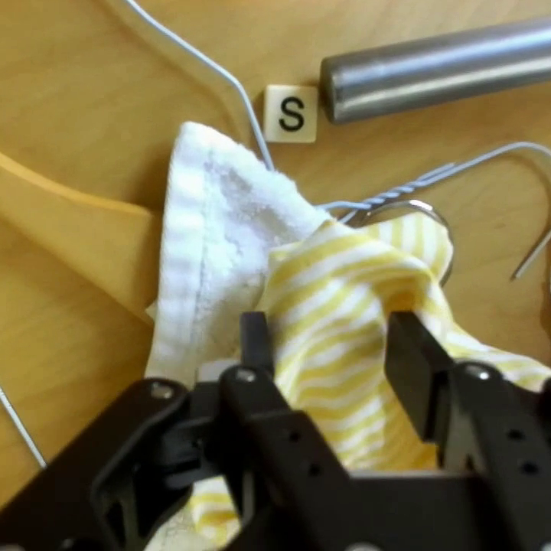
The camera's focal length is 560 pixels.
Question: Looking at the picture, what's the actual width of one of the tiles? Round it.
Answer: ~2cm.

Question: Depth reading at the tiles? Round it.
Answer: ~20cm.

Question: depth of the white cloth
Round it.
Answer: ~19cm.

